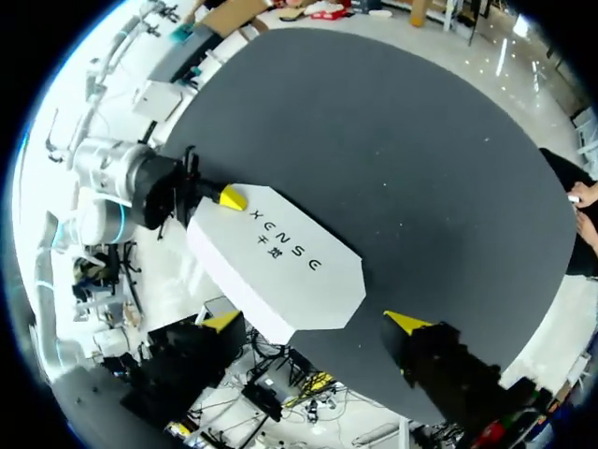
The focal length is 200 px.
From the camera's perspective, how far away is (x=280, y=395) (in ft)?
2.810

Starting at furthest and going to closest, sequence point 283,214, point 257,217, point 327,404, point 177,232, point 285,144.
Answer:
point 177,232 > point 327,404 > point 285,144 > point 283,214 > point 257,217

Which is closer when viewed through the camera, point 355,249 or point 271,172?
point 355,249

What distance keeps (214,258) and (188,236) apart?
65 mm

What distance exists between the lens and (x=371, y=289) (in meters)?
0.301

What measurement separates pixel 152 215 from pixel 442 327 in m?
0.313

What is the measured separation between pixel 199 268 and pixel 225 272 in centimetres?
148.4

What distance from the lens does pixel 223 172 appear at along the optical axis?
394 mm

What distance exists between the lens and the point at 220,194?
24.6 cm

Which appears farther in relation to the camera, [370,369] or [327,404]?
[327,404]

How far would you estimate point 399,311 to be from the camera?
0.287m

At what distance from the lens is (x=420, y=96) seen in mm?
265

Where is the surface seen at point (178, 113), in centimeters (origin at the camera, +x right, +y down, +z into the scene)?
(-159.5, -150.6, 155.4)

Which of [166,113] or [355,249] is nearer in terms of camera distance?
[355,249]

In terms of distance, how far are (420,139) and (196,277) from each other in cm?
172.2

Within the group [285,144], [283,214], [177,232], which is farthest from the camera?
[177,232]

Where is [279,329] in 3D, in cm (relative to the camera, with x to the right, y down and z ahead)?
(-3.4, 9.3, 18.7)

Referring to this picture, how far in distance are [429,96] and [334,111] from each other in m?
0.202

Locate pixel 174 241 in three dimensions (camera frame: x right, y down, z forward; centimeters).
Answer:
(-133.4, 1.6, 154.6)

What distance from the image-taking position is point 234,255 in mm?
213

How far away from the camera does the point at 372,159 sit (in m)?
0.299

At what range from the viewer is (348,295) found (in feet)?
0.759

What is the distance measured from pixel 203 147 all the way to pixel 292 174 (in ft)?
0.979
